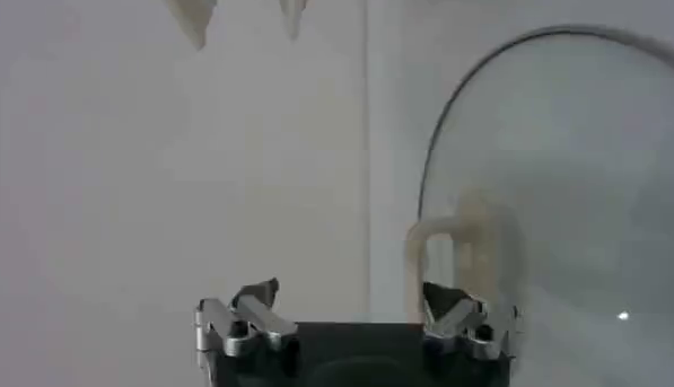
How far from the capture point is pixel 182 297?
0.56m

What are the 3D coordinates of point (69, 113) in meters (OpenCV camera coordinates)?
(-0.361, -0.108, 0.495)

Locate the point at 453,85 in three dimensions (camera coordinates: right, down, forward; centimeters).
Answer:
(9.1, -8.5, 29.1)

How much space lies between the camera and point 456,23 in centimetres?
27.8

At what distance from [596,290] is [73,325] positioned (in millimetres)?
651

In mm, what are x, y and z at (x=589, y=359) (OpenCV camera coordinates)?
(125, 82, 183)

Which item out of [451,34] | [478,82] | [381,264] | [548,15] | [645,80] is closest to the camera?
[645,80]

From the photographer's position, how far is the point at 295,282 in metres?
0.58

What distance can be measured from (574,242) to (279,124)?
424 mm

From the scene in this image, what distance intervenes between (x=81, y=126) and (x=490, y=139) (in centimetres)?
51.7

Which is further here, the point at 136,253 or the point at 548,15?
the point at 136,253

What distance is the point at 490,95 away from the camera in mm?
243

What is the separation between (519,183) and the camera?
8.69 inches

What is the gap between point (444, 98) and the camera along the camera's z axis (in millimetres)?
308

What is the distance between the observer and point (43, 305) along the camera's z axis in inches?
20.97

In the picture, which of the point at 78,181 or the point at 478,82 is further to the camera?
the point at 78,181

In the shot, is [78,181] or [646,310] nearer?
[646,310]

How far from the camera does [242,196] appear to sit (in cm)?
54.8

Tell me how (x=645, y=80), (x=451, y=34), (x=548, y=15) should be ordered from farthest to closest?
1. (x=451, y=34)
2. (x=548, y=15)
3. (x=645, y=80)

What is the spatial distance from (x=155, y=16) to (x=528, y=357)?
1.828 feet

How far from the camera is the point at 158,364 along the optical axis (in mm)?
576

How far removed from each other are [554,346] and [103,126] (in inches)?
22.03

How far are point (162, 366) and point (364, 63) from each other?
55.8 centimetres
